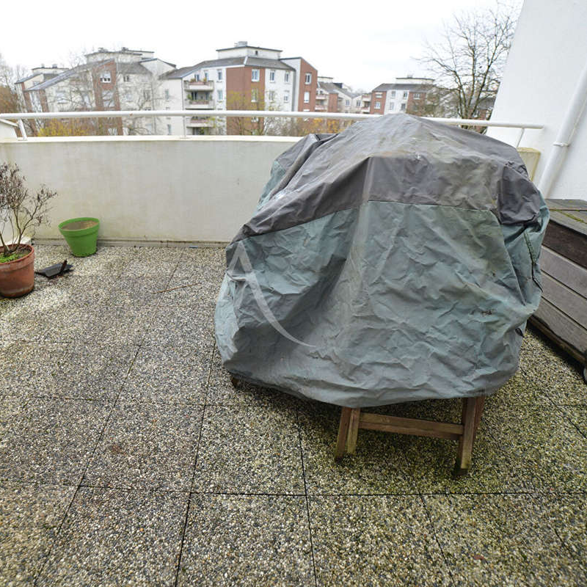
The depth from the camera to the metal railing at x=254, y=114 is nine feet.
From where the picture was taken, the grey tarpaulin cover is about five feet away.
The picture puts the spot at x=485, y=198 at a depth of five feet.
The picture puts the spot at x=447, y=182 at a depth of five feet.
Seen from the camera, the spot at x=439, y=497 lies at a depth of five feet.
